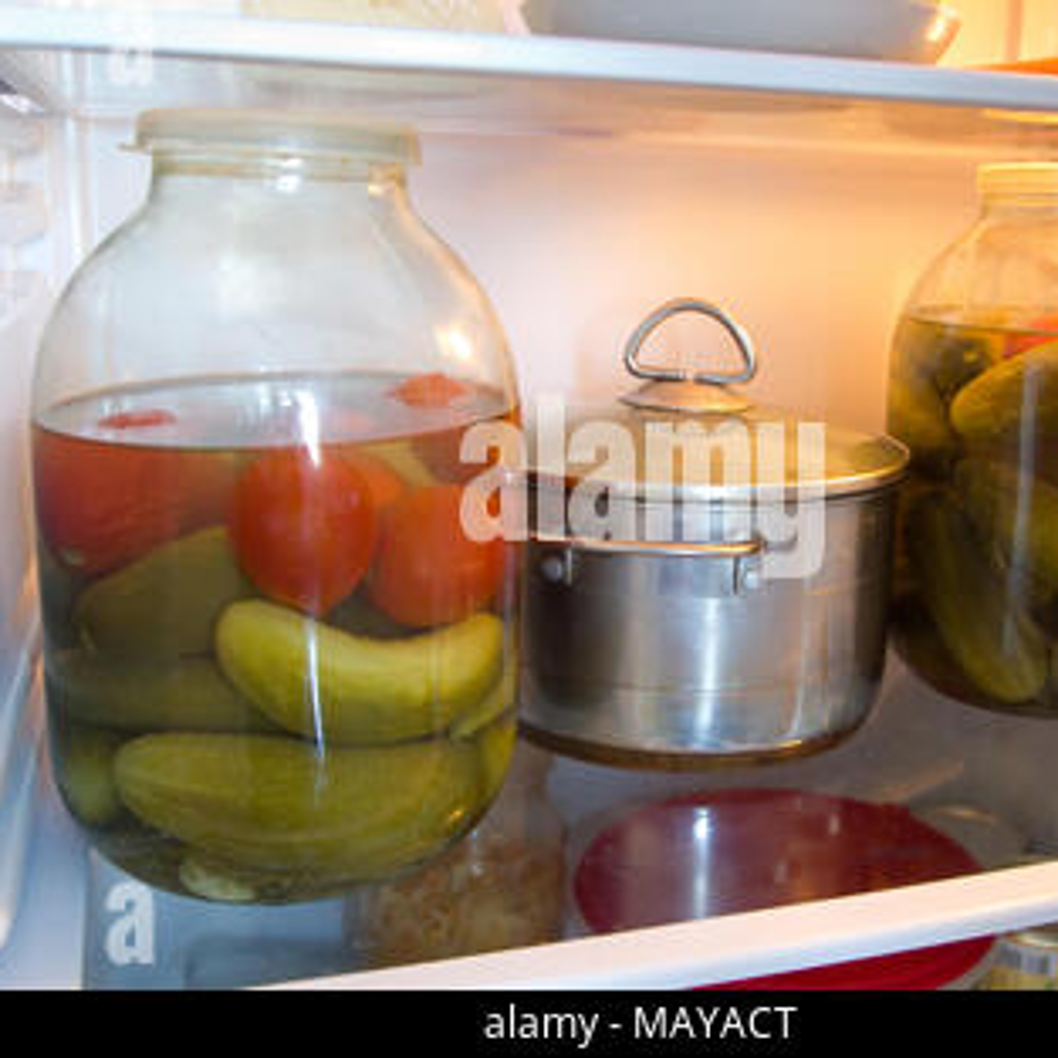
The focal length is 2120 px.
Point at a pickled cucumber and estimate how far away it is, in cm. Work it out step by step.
Pixel: (302, 799)
Endpoints: (119, 789), (471, 812)
Size in the image = sqrt((471 - 119)^2 + (812 - 789)^2) = 353 px
Real size ≈ 11.7 cm
Depth = focal length * real size / size in the image = 2120 * 11.7 / 353 = 70.3 cm
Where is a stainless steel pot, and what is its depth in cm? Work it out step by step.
Pixel: (704, 576)
Endpoints: (633, 765), (752, 346)
Size in the image = sqrt((752 - 633)^2 + (765 - 346)^2) = 436 px
Real size ≈ 17.0 cm
Depth = focal length * real size / size in the image = 2120 * 17.0 / 436 = 82.7 cm
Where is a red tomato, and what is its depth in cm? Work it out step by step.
Pixel: (123, 498)
Endpoints: (35, 501), (228, 491)
Size in the image = sqrt((228 - 35)^2 + (501 - 491)^2) = 193 px
Real size ≈ 6.3 cm
Depth = focal length * real size / size in the image = 2120 * 6.3 / 193 = 69.2 cm
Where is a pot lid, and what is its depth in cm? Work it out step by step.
Pixel: (708, 434)
Endpoints: (539, 417), (907, 454)
Size in the image = sqrt((907 - 539)^2 + (454 - 417)^2) = 370 px
Real size ≈ 14.8 cm
Depth = focal length * real size / size in the image = 2120 * 14.8 / 370 = 84.8 cm
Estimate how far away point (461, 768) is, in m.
0.739
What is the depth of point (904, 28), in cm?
72.3
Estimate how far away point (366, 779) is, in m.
0.710
